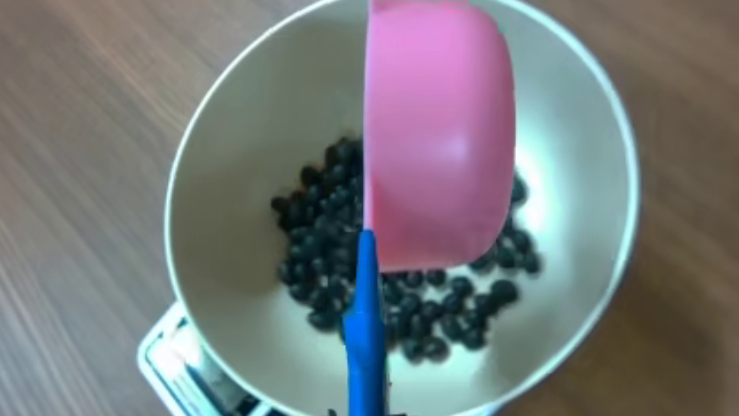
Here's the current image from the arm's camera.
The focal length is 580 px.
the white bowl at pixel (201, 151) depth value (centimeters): 23.4
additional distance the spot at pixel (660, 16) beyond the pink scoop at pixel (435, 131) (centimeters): 17.9
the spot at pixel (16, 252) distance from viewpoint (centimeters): 36.6
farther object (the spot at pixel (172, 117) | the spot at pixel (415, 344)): spot at pixel (172, 117)
